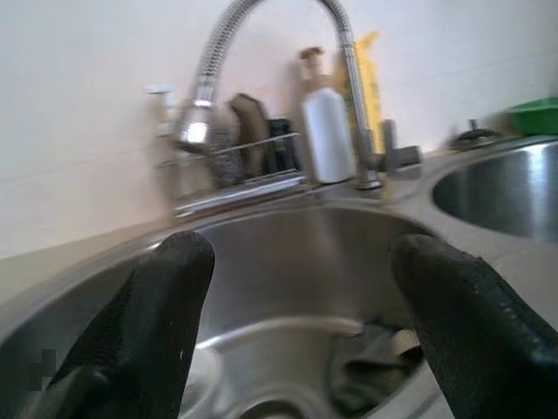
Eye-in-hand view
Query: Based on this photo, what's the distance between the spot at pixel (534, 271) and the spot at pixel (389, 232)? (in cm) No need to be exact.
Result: 18 centimeters
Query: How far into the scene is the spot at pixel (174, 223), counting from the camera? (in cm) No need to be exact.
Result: 48 centimeters
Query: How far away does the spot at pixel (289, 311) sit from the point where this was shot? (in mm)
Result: 471 millimeters
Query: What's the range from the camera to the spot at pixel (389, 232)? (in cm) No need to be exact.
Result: 38 centimeters
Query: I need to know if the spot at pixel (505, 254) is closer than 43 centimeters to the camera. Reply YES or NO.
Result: YES
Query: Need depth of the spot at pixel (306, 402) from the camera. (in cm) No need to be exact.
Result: 36 centimeters
